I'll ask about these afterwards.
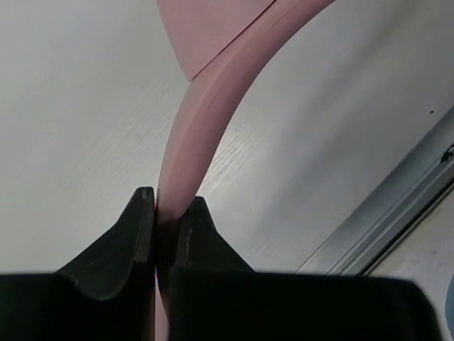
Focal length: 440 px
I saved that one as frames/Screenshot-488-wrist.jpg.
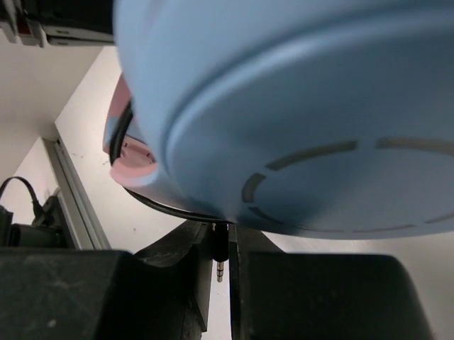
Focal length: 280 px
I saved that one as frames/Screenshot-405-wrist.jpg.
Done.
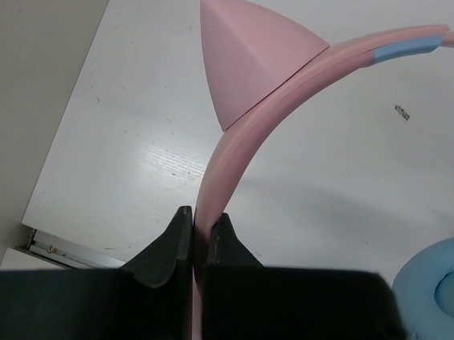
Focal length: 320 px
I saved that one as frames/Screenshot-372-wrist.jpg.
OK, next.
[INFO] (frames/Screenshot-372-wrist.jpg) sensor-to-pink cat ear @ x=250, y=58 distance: 0.115 m
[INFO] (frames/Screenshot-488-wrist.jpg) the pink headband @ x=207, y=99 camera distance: 0.117 m
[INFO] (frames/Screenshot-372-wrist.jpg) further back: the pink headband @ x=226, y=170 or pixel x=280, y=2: pixel x=280, y=2
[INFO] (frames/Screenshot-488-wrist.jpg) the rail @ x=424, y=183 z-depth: 0.371 m
